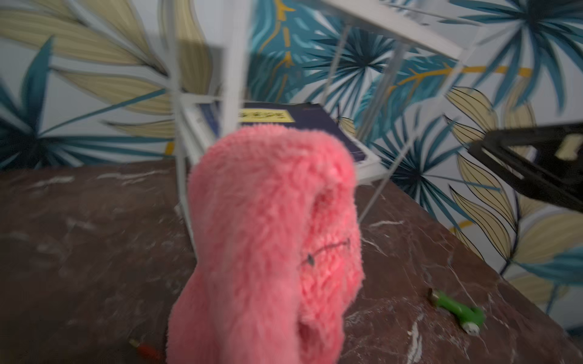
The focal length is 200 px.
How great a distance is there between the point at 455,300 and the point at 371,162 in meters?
0.34

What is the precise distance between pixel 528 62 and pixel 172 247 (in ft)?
2.72

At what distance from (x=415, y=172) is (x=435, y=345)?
50.6 centimetres

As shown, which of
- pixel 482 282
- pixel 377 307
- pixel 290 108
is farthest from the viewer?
pixel 482 282

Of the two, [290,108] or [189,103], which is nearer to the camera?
[189,103]

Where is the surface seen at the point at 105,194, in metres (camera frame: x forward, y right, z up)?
(0.373, -0.340, -0.023)

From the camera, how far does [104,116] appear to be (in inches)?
15.57

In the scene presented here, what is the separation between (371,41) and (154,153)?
0.68 meters

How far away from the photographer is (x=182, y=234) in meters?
0.36

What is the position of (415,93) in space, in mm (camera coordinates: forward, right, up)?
(673, 410, 272)

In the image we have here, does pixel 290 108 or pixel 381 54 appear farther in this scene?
pixel 381 54

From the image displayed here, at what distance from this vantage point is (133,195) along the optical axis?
0.39 m

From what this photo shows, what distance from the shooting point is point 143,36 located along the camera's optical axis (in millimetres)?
361

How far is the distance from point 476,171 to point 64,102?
945mm

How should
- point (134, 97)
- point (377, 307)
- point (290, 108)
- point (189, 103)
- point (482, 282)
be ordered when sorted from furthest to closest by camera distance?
1. point (482, 282)
2. point (134, 97)
3. point (377, 307)
4. point (290, 108)
5. point (189, 103)

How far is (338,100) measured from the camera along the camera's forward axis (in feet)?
2.30

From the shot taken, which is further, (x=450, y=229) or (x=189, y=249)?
(x=450, y=229)

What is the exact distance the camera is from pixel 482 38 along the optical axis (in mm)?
523

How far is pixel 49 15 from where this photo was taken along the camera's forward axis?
0.30m

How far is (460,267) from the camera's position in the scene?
1.600 ft

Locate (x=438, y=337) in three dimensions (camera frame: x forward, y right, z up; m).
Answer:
(0.347, 0.252, -0.249)

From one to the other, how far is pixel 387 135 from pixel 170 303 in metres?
0.79

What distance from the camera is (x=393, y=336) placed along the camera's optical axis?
12.88 inches
